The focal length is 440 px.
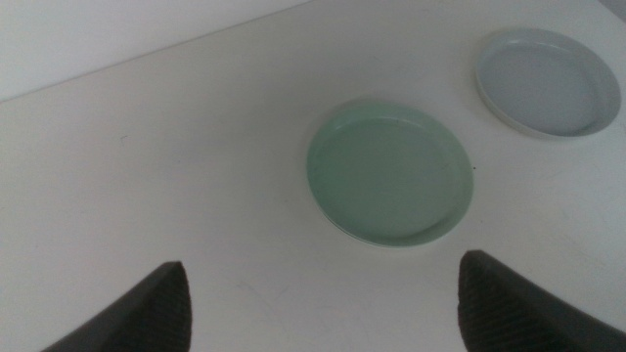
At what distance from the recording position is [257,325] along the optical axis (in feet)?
1.386

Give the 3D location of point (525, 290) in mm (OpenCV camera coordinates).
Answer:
(43, 23, 92)

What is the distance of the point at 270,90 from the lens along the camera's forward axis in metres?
0.588

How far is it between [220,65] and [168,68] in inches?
2.72

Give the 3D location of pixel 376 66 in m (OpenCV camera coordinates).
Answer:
(0.081, -0.156, 0.619)

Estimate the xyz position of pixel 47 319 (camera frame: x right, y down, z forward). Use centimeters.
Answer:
(-25.5, 13.3, 41.9)

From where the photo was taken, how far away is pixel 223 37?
2.096ft

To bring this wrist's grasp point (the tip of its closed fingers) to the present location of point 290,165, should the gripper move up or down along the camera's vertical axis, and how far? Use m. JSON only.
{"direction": "up", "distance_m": 0.043}

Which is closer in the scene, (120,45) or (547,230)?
(547,230)

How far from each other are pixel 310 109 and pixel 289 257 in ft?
0.684

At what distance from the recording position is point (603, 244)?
48.0 centimetres

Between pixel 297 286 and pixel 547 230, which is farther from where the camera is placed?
pixel 547 230

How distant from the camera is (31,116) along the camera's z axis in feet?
1.807

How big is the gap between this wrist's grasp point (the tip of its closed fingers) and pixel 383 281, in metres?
0.346

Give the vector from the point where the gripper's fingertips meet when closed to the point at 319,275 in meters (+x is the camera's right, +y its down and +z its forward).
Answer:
(-0.002, 0.070, 0.331)

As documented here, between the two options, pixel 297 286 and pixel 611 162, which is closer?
pixel 297 286

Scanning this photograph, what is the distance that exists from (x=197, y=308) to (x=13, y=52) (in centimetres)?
37.5

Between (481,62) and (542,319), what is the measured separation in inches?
23.62

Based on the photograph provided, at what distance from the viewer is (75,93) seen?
0.573 m

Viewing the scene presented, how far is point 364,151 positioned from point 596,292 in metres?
0.284

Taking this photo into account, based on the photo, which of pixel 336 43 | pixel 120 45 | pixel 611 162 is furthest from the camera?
pixel 336 43

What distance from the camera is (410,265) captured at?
0.460 metres

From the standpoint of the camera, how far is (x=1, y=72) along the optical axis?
53.1 centimetres

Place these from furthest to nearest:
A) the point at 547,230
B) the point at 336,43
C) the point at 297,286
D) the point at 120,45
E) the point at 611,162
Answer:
the point at 336,43
the point at 120,45
the point at 611,162
the point at 547,230
the point at 297,286

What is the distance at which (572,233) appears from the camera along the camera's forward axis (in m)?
0.487

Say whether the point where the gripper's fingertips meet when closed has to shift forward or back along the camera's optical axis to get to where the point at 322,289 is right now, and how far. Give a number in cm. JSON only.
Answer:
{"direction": "forward", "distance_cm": 32.4}

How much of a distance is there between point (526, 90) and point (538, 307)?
1.916 feet
